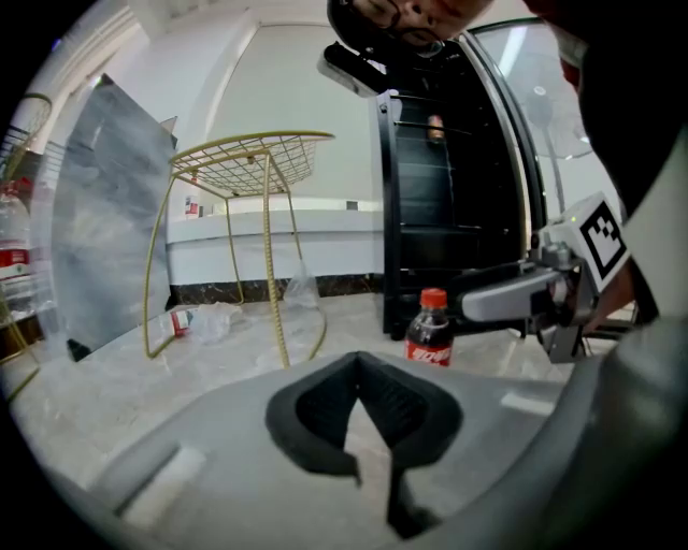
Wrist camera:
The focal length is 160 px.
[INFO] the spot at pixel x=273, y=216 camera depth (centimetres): 61.2
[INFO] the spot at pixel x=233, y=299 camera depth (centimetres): 61.8
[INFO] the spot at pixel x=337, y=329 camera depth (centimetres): 42.5
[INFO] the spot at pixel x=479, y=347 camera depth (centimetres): 27.9
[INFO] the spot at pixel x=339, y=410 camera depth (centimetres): 7.6
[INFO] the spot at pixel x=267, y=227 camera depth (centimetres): 25.2
